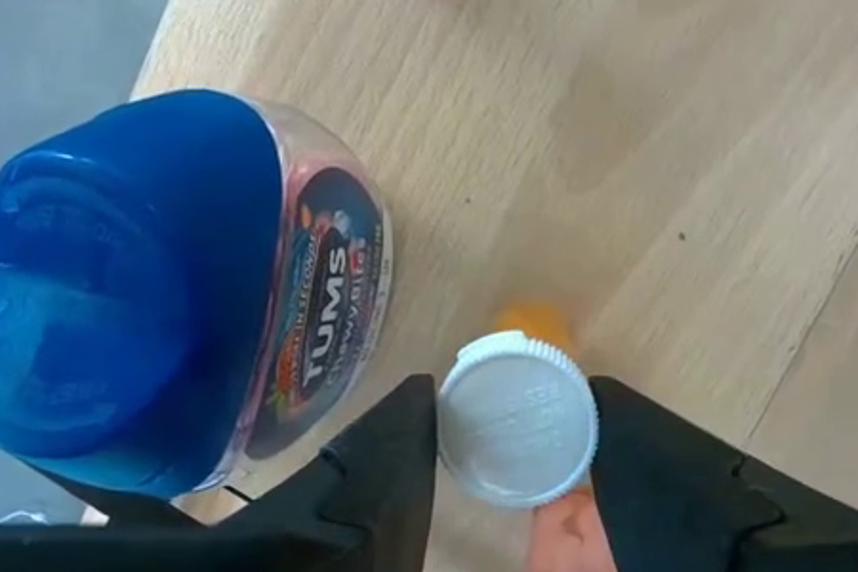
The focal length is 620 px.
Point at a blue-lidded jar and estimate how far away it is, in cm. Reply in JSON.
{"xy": [157, 294], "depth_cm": 8.1}
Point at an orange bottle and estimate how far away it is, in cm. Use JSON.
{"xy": [519, 408], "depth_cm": 9.6}
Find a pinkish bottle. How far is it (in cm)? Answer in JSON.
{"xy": [563, 557], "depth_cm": 15.9}
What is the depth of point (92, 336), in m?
0.080
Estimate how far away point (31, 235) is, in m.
0.080
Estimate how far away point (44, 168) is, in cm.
7.9
